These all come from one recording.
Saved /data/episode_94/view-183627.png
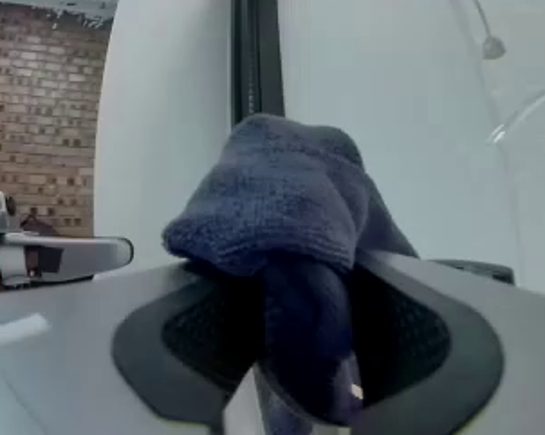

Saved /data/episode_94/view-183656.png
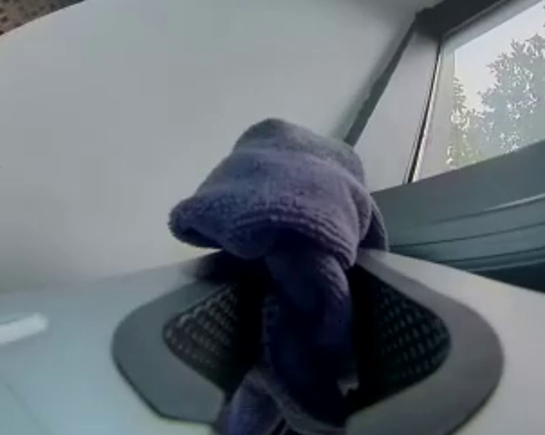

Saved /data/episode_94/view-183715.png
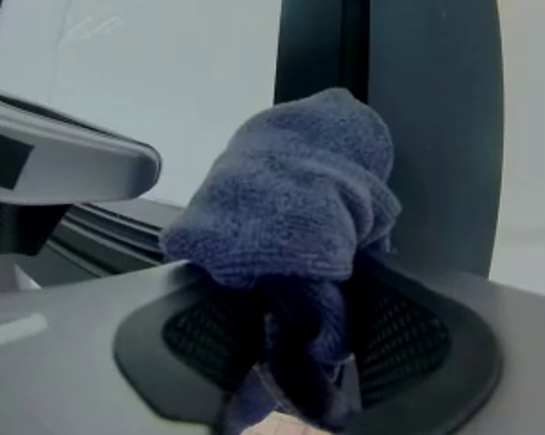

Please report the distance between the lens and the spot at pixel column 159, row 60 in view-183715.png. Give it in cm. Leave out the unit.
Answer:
24.2
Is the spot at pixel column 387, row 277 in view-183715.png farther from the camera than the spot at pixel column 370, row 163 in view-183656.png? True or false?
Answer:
false
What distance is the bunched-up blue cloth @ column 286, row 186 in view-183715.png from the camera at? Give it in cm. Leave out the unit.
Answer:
8.7
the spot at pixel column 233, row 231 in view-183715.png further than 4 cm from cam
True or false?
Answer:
true
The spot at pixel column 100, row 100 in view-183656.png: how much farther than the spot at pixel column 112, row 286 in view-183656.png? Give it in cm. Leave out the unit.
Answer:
10.4
